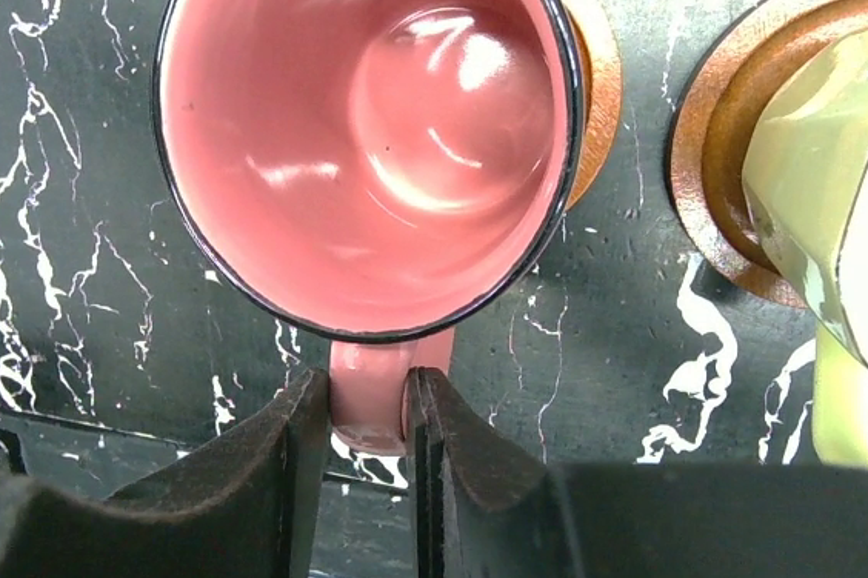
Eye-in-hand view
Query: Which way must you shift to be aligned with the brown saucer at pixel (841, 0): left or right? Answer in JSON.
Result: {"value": "right"}
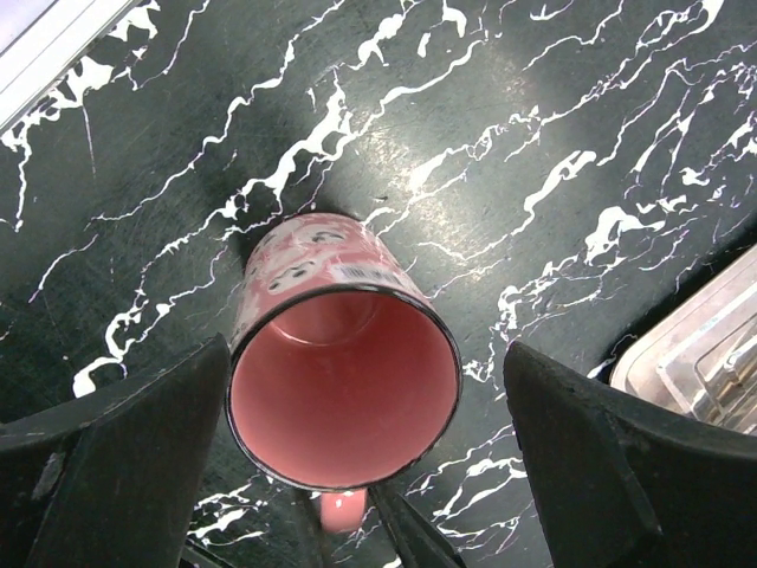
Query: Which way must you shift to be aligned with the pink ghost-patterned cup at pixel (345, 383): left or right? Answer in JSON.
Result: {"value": "left"}
